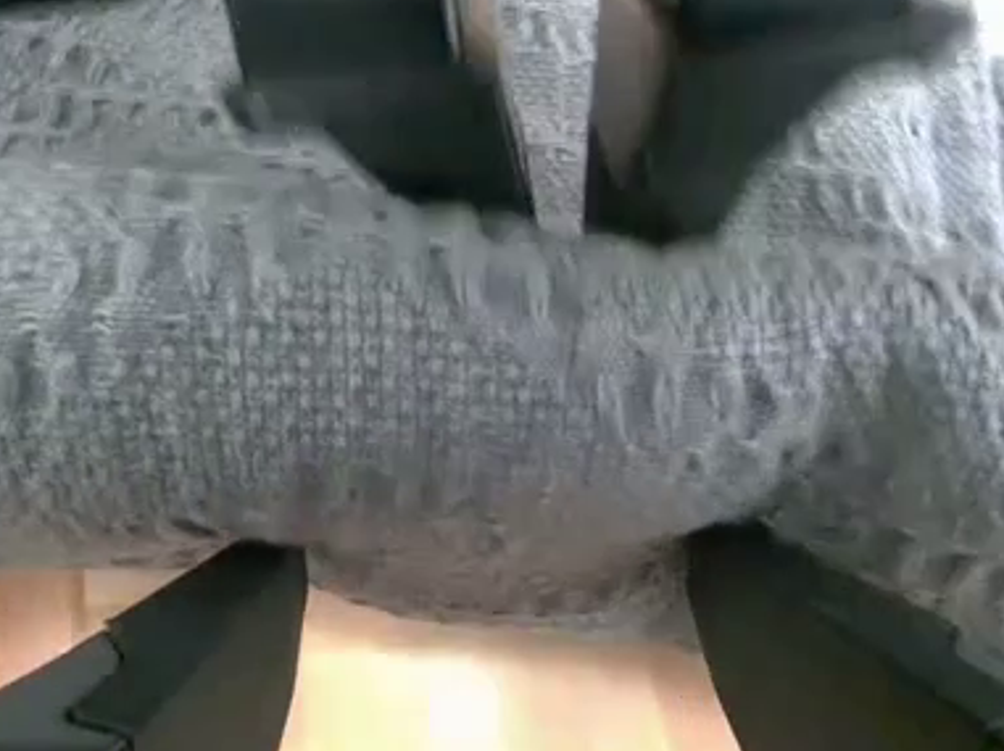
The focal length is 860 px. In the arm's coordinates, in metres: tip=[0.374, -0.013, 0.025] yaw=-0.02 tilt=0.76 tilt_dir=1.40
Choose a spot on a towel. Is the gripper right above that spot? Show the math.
Towel: at (380, 386)
Going straight down, the gripper lands at: (515, 560)
Error right in the image ≈ -0.020 m
Error up in the image ≈ 0.010 m
Image right, in the arm's axes = (cos(yaw), sin(yaw)) = (cos(-0.02), sin(-0.02)) = (1.000, -0.020)
Image up, in the arm's axes = (-sin(yaw), cos(yaw)) = (0.020, 1.000)
Move = error right × image right + error up × image up = -0.020 × (1.000, -0.020) + 0.010 × (0.020, 1.000) = (-0.020, 0.010) m
New position = tip + move = (0.374, -0.013) + (-0.020, 0.010) = (0.354, -0.003) m
Length of the move = √((-0.020)² + 0.010²) = 0.022 m
Lined up (within 0.02 m)? 0.022 ≥ 0.02, so no
